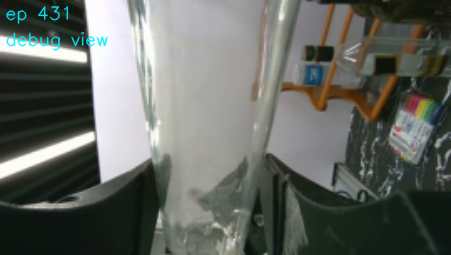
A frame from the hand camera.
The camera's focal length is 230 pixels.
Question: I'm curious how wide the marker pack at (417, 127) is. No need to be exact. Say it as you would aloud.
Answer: Nine centimetres.

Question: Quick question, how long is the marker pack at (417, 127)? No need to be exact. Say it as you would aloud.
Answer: Fourteen centimetres.

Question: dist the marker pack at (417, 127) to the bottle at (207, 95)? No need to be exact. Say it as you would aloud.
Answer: Fifty-eight centimetres.

